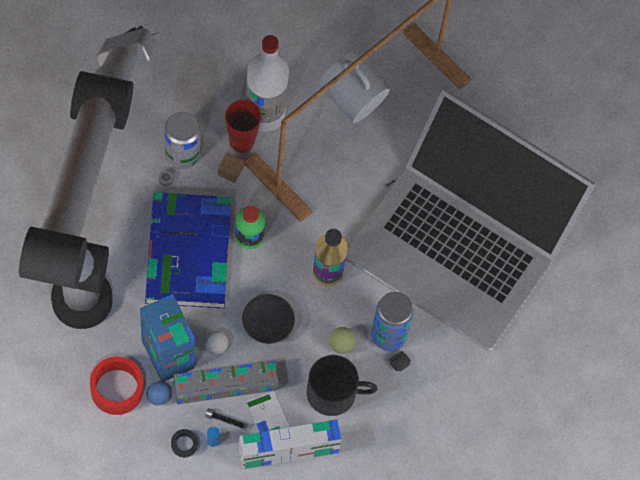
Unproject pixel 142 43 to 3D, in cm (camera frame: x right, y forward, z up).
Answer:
(-31.5, 418.4, 34.9)

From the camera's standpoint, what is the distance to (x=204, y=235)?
4.36 m

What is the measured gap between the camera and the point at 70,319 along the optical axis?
4275 mm

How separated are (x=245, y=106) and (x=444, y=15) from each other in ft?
1.34

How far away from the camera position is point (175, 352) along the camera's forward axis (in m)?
4.16

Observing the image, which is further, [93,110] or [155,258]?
[155,258]

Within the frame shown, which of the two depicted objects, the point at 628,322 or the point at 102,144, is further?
the point at 628,322

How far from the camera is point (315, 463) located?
4234 millimetres

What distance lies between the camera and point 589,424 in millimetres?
4290

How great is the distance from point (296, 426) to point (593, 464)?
0.55 metres

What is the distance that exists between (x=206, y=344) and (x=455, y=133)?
0.60 metres

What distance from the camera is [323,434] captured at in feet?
13.67

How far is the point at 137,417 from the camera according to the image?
13.939ft

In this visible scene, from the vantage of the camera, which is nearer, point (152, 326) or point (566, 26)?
point (152, 326)

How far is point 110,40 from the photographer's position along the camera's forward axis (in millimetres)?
4233

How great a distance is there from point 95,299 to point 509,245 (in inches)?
30.65

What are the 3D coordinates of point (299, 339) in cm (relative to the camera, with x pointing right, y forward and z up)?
(-3.8, 432.1, -18.3)
